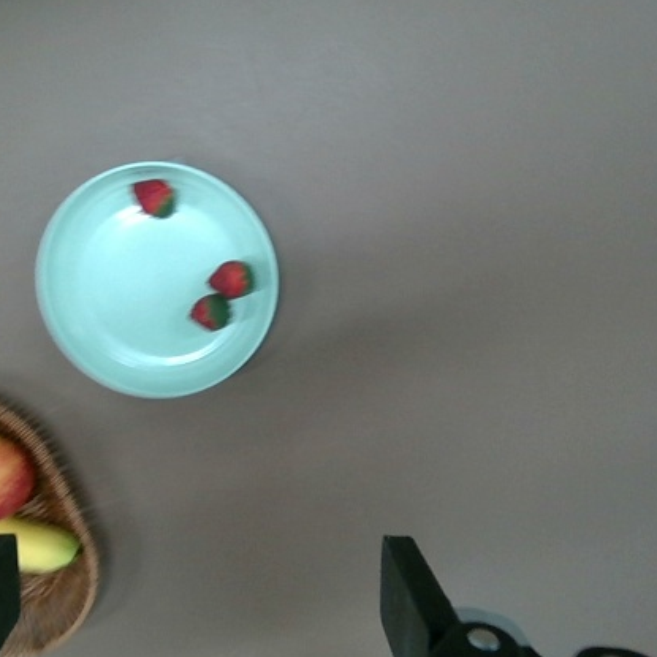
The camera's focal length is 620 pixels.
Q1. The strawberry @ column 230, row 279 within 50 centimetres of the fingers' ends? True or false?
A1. True

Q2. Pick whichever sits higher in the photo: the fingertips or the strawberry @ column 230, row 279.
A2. The strawberry @ column 230, row 279

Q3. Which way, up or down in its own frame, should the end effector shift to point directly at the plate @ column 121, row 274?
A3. Up

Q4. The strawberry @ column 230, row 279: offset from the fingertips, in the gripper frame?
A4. Right: 0.1 centimetres, up: 6.3 centimetres, forward: 34.4 centimetres

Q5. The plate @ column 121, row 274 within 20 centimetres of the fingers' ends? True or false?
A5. False

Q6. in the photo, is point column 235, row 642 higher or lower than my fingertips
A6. Lower

